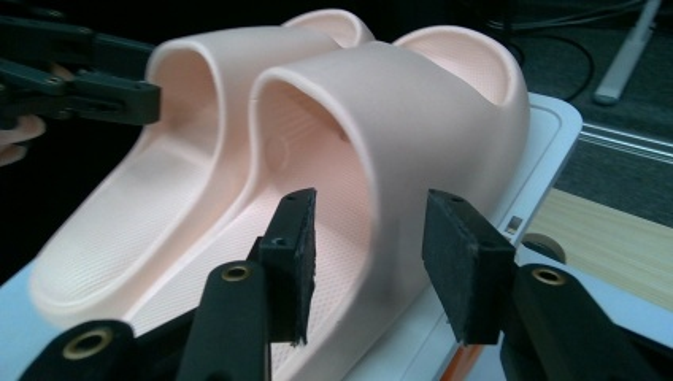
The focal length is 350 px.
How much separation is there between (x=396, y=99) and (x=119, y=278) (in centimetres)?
15.1

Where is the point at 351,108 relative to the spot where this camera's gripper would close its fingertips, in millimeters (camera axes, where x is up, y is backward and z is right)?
(34, -3, -4)

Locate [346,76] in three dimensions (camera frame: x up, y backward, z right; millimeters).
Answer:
(42, -129, 4)

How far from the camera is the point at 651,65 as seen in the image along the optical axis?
1256 mm

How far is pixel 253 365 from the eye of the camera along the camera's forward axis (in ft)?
0.155

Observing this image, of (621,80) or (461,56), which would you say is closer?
(461,56)

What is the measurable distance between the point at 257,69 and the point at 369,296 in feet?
0.406

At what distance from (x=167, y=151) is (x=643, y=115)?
1.478 m

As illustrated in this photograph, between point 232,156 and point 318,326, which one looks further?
point 232,156

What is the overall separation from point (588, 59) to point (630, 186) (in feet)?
2.067

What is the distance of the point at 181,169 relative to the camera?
20.6 cm

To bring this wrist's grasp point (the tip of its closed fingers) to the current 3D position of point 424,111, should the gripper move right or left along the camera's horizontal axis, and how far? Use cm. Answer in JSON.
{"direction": "right", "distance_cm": 2.5}

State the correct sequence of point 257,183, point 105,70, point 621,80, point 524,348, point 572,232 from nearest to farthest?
point 524,348 → point 257,183 → point 105,70 → point 572,232 → point 621,80

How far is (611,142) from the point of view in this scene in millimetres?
1117

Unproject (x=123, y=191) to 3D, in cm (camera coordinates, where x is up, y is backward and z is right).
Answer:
(-0.1, -20.3, -12.6)

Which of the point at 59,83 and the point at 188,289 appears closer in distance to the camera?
the point at 188,289

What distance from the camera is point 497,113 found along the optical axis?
153 mm

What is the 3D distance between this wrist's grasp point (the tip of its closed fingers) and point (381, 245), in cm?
1.5

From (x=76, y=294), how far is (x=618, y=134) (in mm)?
1448

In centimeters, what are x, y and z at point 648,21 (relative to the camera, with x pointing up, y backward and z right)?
(61.7, -125.5, 113.9)

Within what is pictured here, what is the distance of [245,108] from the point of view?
17.4 centimetres

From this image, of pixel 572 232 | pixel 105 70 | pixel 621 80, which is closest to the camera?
pixel 105 70

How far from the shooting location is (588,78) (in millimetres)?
1302

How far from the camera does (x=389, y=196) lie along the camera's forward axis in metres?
0.115

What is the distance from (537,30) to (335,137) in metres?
1.785

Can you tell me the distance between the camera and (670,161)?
3.371 feet

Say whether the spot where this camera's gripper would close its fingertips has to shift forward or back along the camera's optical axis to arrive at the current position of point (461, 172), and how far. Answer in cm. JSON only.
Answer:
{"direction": "forward", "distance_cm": 2.6}
